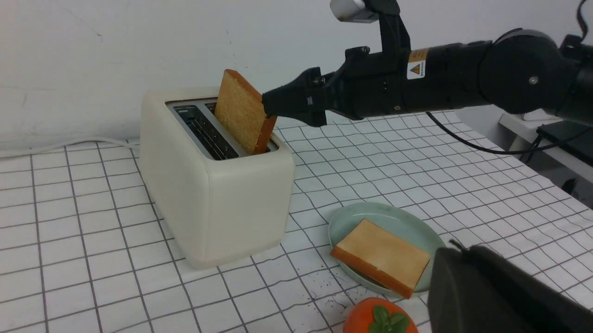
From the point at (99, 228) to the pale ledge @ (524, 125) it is 1129 mm.
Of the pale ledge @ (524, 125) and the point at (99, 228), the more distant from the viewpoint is the pale ledge @ (524, 125).
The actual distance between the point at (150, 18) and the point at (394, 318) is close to 555 mm.
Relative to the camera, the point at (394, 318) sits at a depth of 465 mm.
